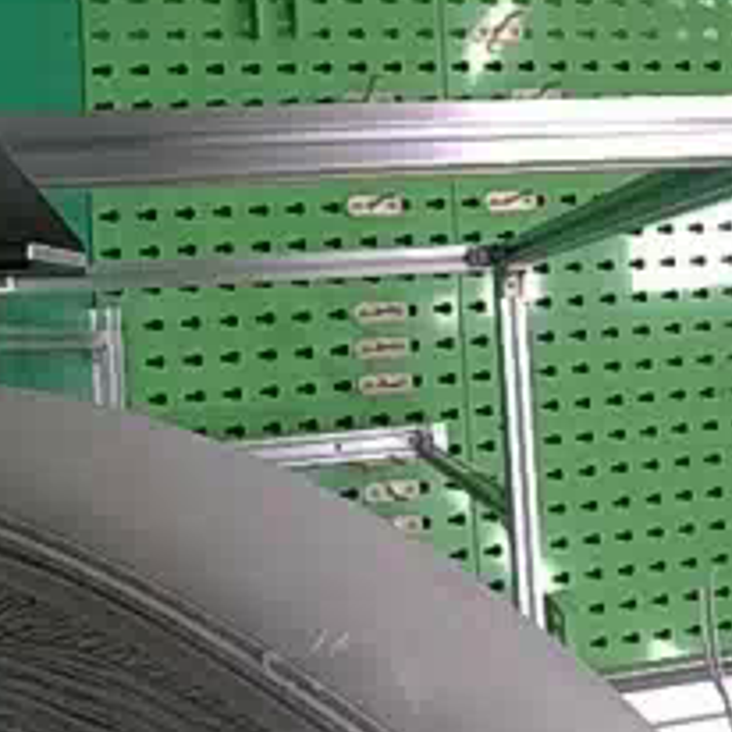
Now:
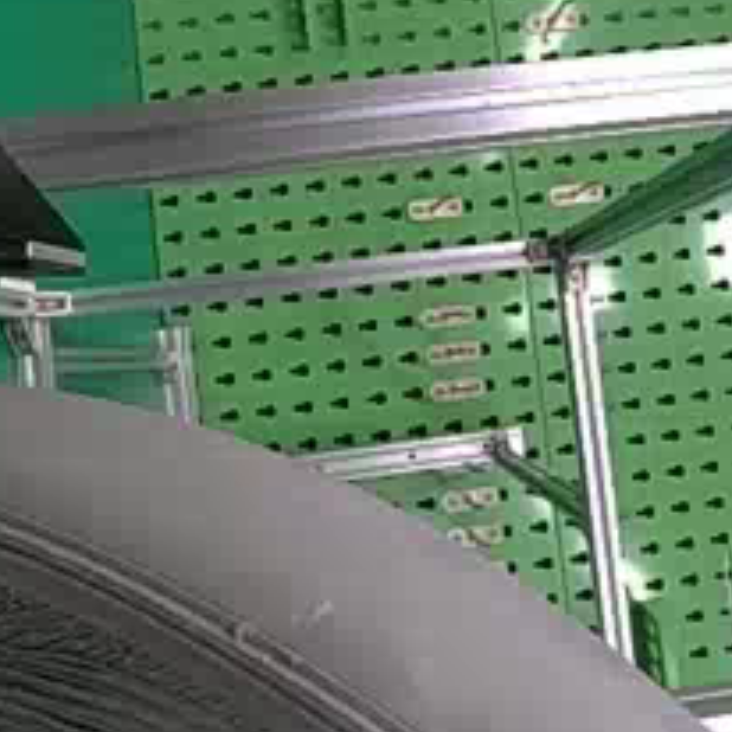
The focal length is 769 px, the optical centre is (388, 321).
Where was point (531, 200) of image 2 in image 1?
[467, 204]
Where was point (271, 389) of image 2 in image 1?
[201, 374]
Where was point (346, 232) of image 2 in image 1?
[284, 223]
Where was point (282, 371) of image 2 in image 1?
[213, 357]
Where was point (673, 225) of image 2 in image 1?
[603, 241]
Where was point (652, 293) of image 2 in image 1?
[575, 300]
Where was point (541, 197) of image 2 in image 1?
[477, 201]
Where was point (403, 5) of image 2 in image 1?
[354, 2]
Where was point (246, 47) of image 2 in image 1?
[195, 31]
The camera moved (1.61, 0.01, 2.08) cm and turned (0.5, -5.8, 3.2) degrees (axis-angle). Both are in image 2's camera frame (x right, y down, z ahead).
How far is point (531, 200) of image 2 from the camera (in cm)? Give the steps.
Match in image 1: (467, 204)
Lens distortion: small
Corrected for the turn = (467, 204) rotated by (-0.5, 5.8, -3.2) degrees = (540, 203)
Parallax in x = 540 − 531 = 9 px, too small to triangulate
Depth by eye ≈ 106.0 cm
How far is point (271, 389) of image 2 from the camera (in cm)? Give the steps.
Match in image 1: (201, 374)
Lens distortion: small
Corrected for the turn = (201, 374) rotated by (-0.5, 5.8, -3.2) degrees = (285, 388)
Parallax in x = 285 − 271 = 14 px
Pixels from centre = 285 − 388 = -103 px
Depth = (focal length × move right − pixels from centre × move ahead) ÷ parallax = (769 × 1.61 − (-103) × 2.08) ÷ 14 = (1238.09 − (-214.24)) ÷ 14 = 1452.33 ÷ 14 = 103.7 cm
